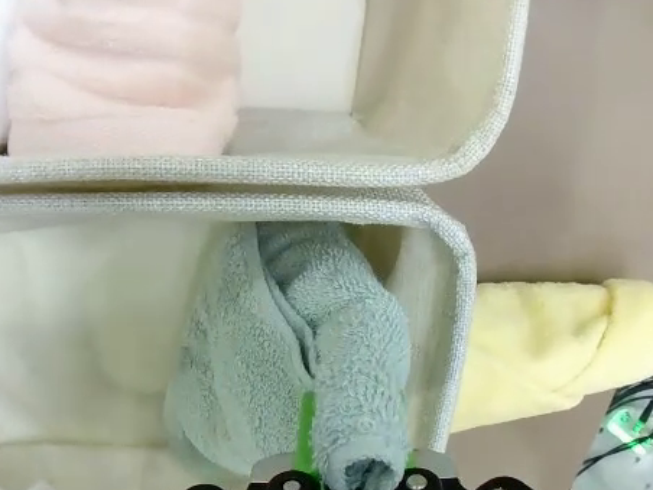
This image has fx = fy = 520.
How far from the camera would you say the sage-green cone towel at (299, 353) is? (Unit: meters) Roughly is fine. It's 0.17 m away.
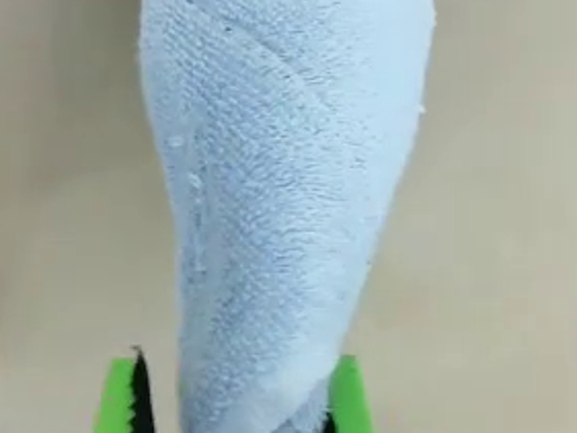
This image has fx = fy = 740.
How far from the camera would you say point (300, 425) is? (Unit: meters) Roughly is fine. It's 0.13 m away.
